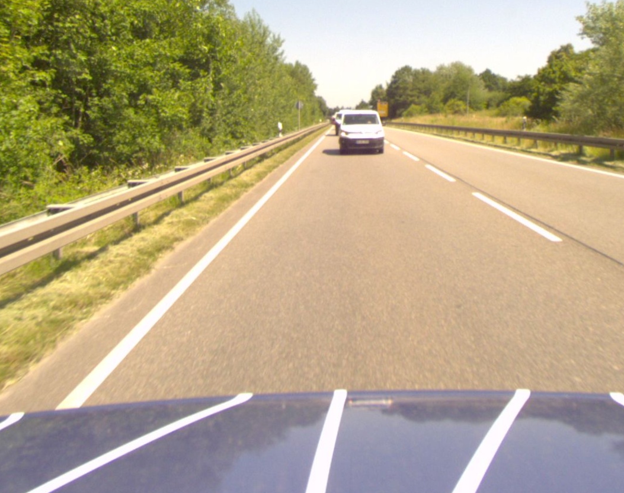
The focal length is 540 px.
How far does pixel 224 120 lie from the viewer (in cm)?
2136

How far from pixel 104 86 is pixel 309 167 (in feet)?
25.4

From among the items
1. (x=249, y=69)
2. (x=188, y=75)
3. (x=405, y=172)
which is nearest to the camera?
(x=405, y=172)

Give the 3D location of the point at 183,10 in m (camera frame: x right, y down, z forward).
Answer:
(-5.25, -9.46, 20.63)

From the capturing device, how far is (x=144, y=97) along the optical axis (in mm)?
18036

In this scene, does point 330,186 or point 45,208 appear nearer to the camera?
point 45,208

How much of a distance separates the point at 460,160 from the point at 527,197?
7916mm

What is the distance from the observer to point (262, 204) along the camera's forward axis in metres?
10.5

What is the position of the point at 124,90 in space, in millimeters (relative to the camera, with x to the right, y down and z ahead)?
(-5802, -4806, 16421)

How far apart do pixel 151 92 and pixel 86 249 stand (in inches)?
522

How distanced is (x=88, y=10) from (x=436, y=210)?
39.2ft

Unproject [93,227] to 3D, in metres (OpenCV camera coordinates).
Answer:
(-2.03, -0.21, 5.27)

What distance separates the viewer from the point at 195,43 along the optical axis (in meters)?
20.7

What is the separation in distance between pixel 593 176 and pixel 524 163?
3473 mm

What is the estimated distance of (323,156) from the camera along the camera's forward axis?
70.9 ft

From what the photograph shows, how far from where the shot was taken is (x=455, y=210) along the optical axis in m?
8.91

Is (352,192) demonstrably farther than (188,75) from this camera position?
No

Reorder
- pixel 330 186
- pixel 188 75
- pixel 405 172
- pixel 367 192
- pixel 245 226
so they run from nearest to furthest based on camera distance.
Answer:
pixel 245 226
pixel 367 192
pixel 330 186
pixel 405 172
pixel 188 75

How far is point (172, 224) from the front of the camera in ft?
27.1

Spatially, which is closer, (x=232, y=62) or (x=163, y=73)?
(x=163, y=73)

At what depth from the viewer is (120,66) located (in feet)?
49.3

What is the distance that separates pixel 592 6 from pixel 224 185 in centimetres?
1817

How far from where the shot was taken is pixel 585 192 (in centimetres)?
1014
